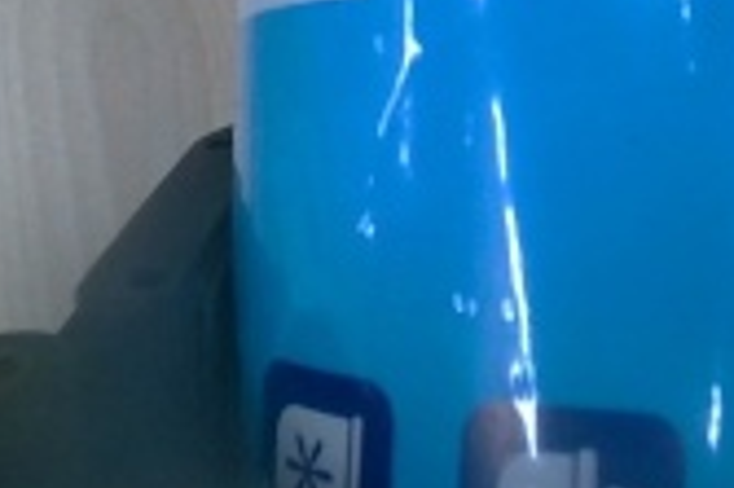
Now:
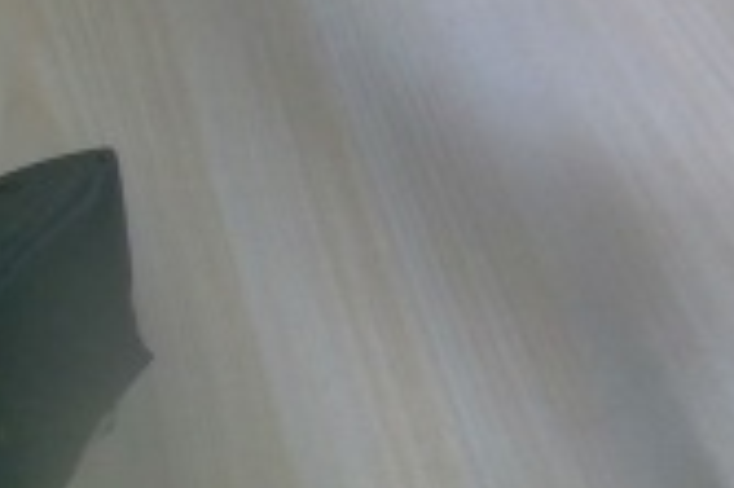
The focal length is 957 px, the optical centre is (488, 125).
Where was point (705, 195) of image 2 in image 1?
out of view
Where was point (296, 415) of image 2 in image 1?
hidden
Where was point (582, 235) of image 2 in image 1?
out of view
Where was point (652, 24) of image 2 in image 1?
out of view
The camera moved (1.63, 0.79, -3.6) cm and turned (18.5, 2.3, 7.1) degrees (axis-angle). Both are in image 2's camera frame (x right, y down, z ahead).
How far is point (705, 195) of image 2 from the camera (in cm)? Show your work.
Match in image 1: out of view, so can't triangulate
Estimated depth: about 19.5 cm
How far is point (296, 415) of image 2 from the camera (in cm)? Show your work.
Match in image 1: hidden, so can't triangulate
Estimated depth: about 17.9 cm
